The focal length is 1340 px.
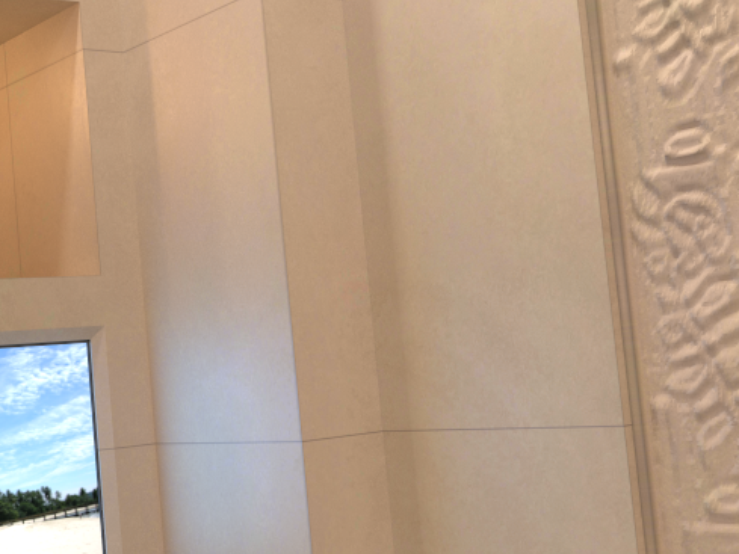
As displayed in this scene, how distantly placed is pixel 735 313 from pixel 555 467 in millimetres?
310

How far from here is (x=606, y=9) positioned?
1.67m

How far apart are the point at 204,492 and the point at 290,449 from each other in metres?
0.23

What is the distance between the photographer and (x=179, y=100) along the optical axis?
2.05 meters

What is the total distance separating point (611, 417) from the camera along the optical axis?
1651mm

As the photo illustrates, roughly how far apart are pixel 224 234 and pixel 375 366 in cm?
29

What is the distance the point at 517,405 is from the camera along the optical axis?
176 centimetres

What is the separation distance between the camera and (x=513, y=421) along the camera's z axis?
1766 millimetres

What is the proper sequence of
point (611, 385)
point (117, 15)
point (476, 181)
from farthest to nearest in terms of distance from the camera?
point (117, 15)
point (476, 181)
point (611, 385)

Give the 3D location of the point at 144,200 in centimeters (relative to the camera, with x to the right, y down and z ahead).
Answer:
(-36, -12, 213)

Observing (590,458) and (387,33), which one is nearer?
(590,458)

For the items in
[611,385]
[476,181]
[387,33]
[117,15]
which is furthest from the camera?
[117,15]

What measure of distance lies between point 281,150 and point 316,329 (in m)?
0.26

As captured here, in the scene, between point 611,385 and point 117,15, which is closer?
point 611,385

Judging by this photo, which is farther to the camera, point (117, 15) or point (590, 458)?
point (117, 15)

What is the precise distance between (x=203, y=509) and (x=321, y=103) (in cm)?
64

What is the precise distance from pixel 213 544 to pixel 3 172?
0.79m

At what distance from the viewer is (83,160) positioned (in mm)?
2119

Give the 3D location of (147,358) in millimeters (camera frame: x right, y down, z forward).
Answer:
(-357, 131, 2132)

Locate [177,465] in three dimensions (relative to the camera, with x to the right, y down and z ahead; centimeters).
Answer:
(-30, 30, 208)

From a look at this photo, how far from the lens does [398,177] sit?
6.27ft

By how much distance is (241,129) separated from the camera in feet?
6.34

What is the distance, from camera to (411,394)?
190cm
